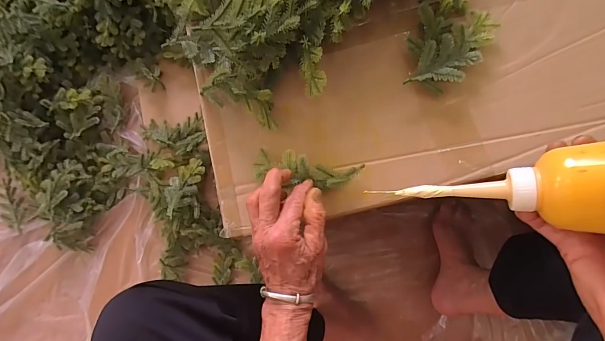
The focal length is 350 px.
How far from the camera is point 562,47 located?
1.340 ft

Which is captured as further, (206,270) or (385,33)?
(206,270)

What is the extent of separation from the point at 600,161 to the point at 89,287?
837 mm

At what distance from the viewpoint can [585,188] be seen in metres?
0.214

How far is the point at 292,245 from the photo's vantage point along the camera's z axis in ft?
1.086

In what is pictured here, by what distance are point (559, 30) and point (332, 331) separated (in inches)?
21.70

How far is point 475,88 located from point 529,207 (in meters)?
0.220

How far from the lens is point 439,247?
0.644 metres

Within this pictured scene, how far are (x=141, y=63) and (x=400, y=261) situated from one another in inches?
26.62

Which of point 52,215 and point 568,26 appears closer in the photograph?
point 568,26

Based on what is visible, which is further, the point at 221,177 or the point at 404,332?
the point at 404,332

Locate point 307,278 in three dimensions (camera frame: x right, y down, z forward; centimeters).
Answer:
(0.5, 10.5, 34.2)

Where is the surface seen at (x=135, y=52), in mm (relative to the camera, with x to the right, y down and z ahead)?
(-354, -252, 752)

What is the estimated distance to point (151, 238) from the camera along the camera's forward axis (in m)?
0.751

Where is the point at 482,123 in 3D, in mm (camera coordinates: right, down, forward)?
(206, -54, 405)

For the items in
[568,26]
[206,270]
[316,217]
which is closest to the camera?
[316,217]

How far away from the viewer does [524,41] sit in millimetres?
412

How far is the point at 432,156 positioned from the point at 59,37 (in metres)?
0.785

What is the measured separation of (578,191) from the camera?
0.216 metres

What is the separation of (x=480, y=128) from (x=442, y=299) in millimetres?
345

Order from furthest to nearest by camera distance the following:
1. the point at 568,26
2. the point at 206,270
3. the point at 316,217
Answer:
1. the point at 206,270
2. the point at 568,26
3. the point at 316,217

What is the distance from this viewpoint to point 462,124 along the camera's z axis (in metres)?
0.407

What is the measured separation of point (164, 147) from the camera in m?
0.727
